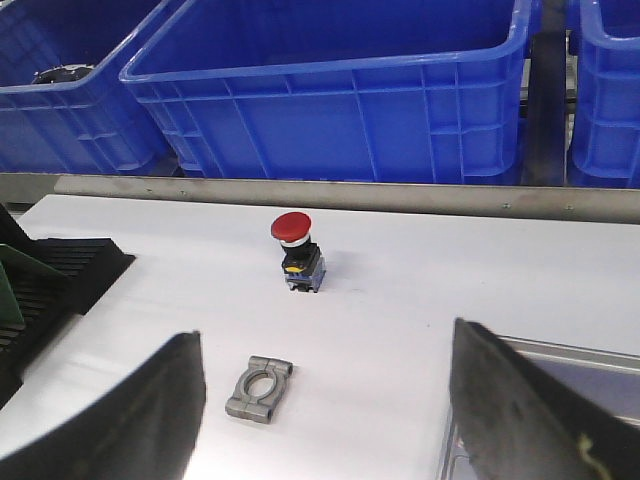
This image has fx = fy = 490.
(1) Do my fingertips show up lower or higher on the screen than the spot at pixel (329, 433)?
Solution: Higher
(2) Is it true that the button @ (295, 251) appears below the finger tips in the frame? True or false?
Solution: False
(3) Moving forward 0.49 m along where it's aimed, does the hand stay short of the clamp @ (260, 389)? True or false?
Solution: False
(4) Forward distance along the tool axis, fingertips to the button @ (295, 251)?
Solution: 0.322 m
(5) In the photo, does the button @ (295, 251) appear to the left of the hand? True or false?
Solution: True
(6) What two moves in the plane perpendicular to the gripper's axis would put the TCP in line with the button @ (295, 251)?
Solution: 0.025 m left and 0.109 m down
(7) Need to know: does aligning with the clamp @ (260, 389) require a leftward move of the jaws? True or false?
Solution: True
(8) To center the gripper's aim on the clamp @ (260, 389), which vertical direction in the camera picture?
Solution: Down
